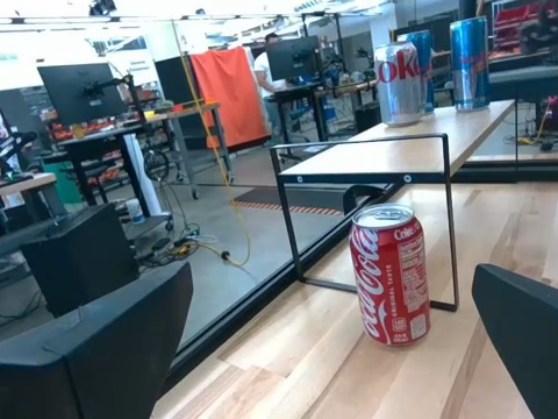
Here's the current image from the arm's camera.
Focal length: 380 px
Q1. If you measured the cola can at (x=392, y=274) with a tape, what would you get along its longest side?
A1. 130 millimetres

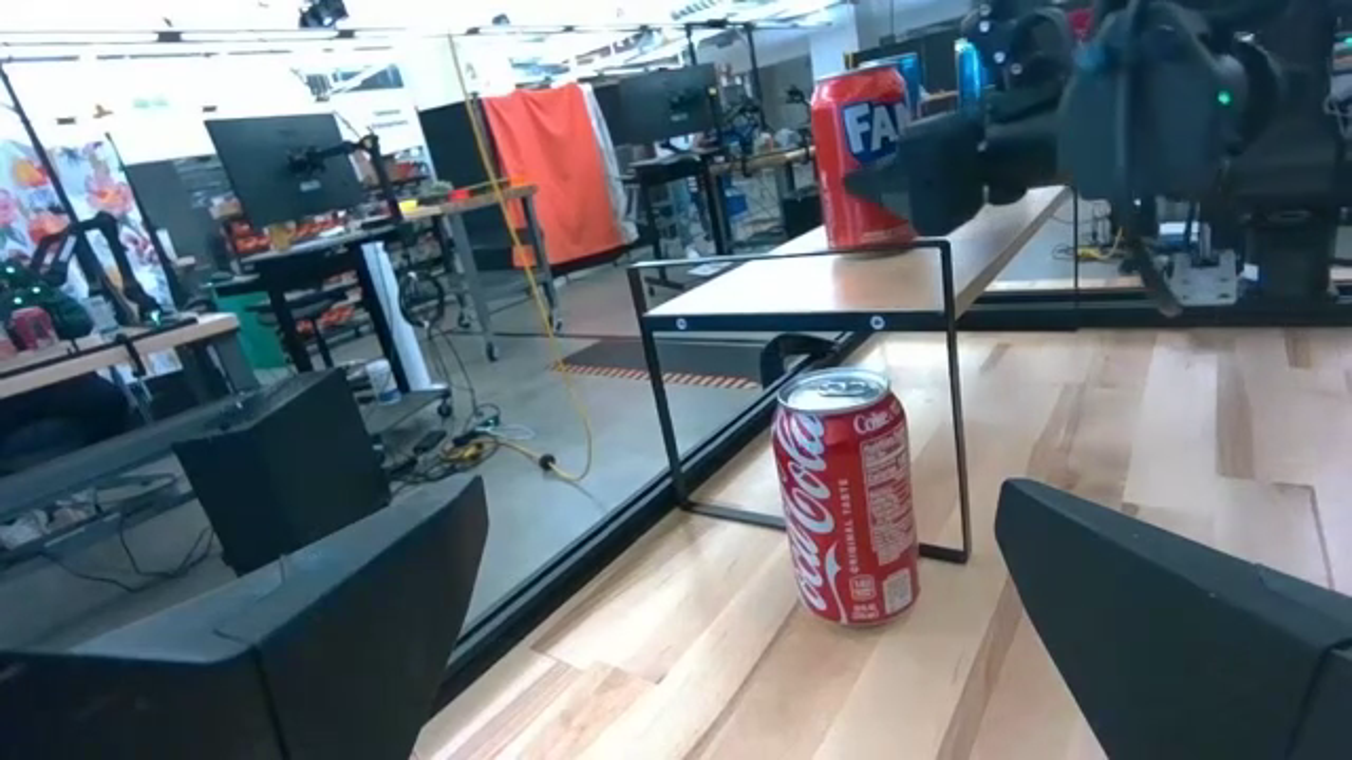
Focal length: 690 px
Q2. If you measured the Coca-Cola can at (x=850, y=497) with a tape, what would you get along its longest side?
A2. 129 millimetres

